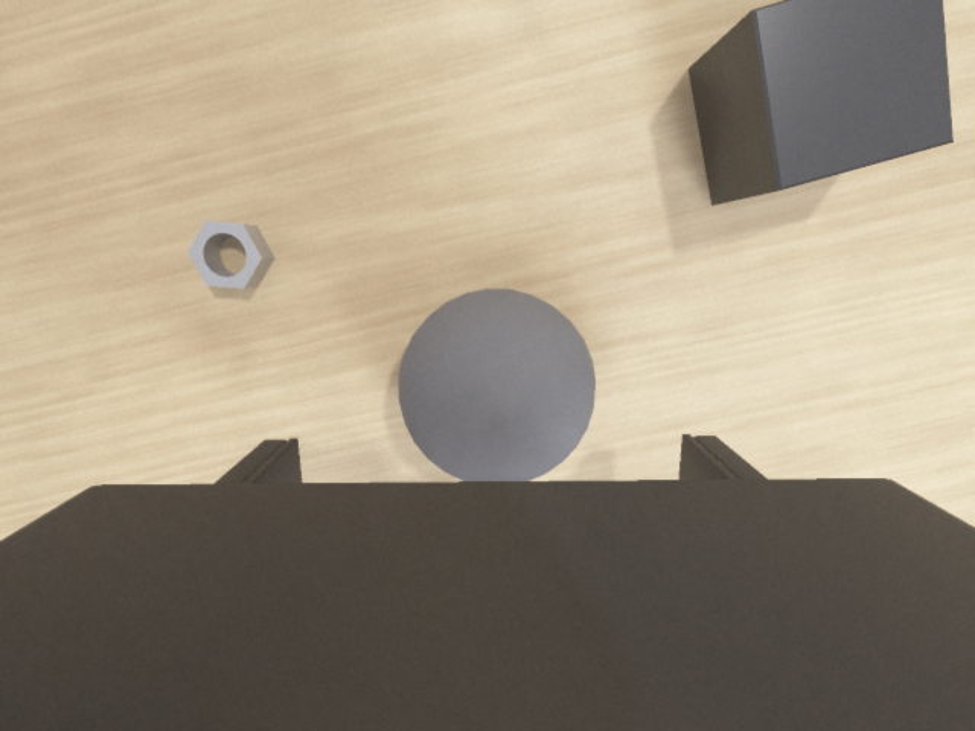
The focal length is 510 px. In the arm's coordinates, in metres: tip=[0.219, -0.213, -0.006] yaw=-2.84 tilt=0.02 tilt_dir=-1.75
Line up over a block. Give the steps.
Block: pixel (820, 92)
Where the gripper would land: (488, 417)
Error right in the picture ≈ 0.079 m
Error up in the picture ≈ 0.089 m
Picture right, in the arm's axes = (cos(yaw), sin(yaw)) = (cos(-2.84), sin(-2.84)) = (-0.955, -0.297)
Picture up, in the arm's axes = (-sin(yaw), cos(yaw)) = (0.297, -0.955)
Move = error right × picture right + error up × picture up = 0.079 × (-0.955, -0.297) + 0.089 × (0.297, -0.955) = (-0.049, -0.108) m
New position = tip + move = (0.219, -0.213) + (-0.049, -0.108) = (0.170, -0.321) m
Length of the move = √((-0.049)² + (-0.108)²) = 0.119 m
Already lined up (within 0.02 m)? 0.119 ≥ 0.02, so no
